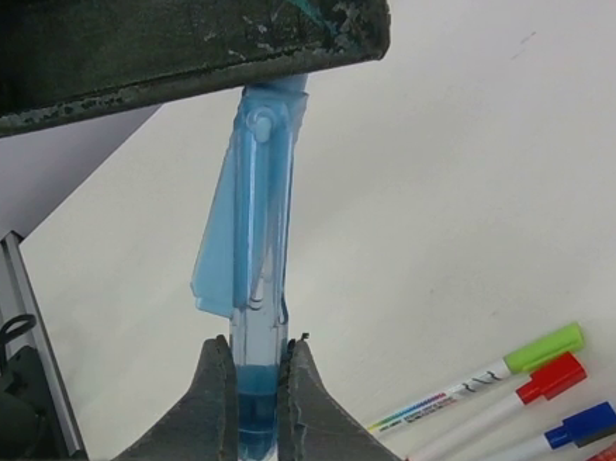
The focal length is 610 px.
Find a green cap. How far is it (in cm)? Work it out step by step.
Pixel: (563, 340)
Edges: (508, 367), (581, 332)
Size in the image = √((581 - 508)² + (367 - 332)²) = 81 px
Real size ≈ 4.0 cm
Distance from the camera = focal length × real size / size in the image = 610 × 4.0 / 81 = 30.1 cm
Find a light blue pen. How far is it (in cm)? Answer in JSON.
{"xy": [244, 245], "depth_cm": 11.9}
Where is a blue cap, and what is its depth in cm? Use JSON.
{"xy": [592, 425], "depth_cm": 28.2}
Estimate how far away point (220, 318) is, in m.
0.467
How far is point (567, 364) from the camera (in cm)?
30.4
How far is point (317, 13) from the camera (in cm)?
10.5
